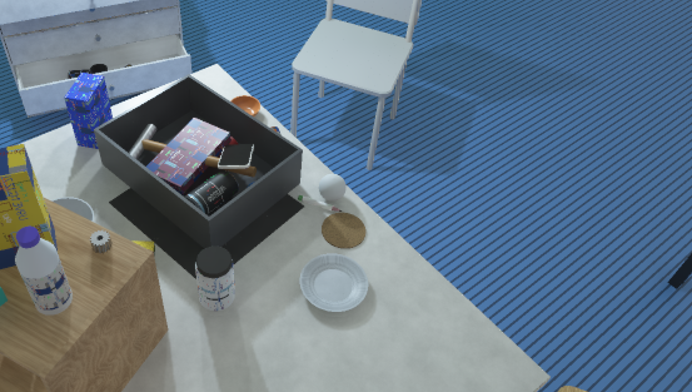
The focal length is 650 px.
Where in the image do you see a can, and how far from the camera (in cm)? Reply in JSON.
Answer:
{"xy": [214, 192], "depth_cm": 148.4}

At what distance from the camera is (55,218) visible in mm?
1137

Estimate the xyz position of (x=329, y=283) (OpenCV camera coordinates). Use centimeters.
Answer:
(-3.6, 19.2, 142.9)

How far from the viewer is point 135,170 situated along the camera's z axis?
1.468 meters

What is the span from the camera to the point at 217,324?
4.385 ft

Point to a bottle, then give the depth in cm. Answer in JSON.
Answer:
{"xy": [43, 272], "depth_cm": 93.3}

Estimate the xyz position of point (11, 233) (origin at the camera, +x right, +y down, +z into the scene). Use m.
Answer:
(-0.534, 0.061, 1.006)

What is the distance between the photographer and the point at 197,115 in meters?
1.734

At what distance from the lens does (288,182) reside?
155.8cm

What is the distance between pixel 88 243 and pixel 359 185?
1876 mm

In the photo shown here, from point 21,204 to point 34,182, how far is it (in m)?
0.040

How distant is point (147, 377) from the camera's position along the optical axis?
1.246 metres

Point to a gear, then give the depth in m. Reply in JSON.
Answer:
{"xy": [100, 242], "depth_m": 1.086}

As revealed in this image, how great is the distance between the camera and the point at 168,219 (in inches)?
58.92

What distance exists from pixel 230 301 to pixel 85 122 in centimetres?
60.2

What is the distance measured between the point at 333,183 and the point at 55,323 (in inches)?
28.62

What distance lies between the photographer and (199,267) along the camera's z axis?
1.260 metres
